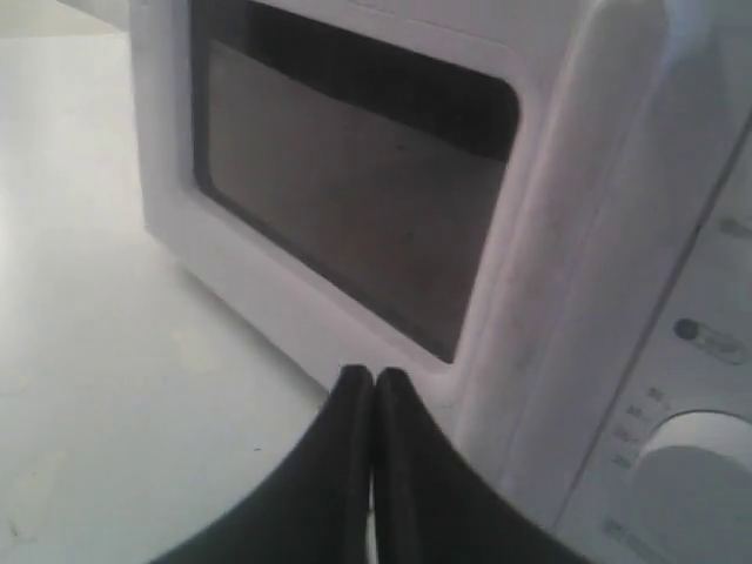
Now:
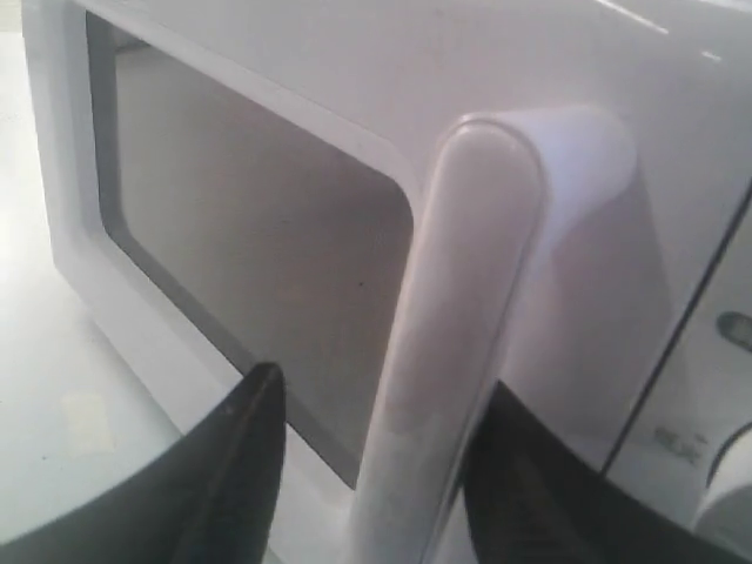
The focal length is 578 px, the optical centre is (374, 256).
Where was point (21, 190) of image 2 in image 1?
[86, 169]
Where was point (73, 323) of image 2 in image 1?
[160, 273]
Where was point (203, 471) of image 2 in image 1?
on the gripper
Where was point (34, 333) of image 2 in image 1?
[129, 281]
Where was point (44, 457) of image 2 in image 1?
[163, 372]
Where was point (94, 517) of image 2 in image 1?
on the gripper
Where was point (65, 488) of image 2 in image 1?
[186, 394]
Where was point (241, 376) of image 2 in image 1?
[336, 285]
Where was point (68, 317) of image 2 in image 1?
[155, 268]
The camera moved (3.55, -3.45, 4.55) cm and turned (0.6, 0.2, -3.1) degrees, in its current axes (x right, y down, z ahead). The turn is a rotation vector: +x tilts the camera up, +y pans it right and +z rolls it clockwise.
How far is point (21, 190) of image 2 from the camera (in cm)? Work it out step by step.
Same point in image 1: (86, 169)
Lens distortion: small
With the camera's turn undone = (86, 169) rotated by (-0.6, -0.2, 3.1) degrees = (89, 160)
Shift in x = 89 - 21 = 68 px
Pixels from centre = 89 - 374 = -285 px
Depth = (focal length · move right - pixels from centre · move ahead) / shift = (578 · 3.55 - (-285) · 4.55) / 68 = (2051.9 - (-1296.75)) / 68 = 3348.65 / 68 = 49.2 cm
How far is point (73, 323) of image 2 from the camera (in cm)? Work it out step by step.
Same point in image 1: (160, 273)
Lens distortion: small
With the camera's turn undone = (160, 273) rotated by (-0.6, -0.2, 3.1) degrees = (157, 267)
Shift in x = 157 - 73 = 84 px
Pixels from centre = 157 - 374 = -217 px
Depth = (focal length · move right - pixels from centre · move ahead) / shift = (578 · 3.55 - (-217) · 4.55) / 84 = (2051.9 - (-987.35)) / 84 = 3039.25 / 84 = 36.2 cm
